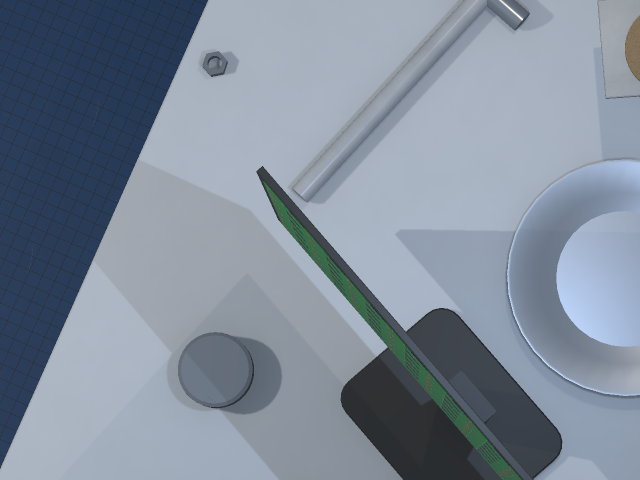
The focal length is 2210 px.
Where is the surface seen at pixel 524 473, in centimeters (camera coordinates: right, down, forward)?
(18.9, 21.6, 204.4)

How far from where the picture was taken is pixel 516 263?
8.263 feet

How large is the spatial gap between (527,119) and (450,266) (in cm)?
19.3

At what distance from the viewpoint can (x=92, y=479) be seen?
2.529m

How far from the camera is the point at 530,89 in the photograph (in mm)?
2563

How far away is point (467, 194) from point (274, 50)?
28.1 cm

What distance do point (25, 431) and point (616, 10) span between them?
2.692ft

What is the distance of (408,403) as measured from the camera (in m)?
2.516

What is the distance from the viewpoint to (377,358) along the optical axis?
2.523 metres

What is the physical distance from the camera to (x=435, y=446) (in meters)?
2.509

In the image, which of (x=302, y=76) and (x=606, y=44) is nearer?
(x=606, y=44)

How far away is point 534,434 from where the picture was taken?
2506 millimetres

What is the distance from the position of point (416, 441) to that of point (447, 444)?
3.5 centimetres

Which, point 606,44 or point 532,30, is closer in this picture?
point 606,44

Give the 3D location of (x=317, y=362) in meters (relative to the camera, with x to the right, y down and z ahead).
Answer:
(-0.003, 0.140, 2.535)

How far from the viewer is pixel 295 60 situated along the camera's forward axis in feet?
8.458
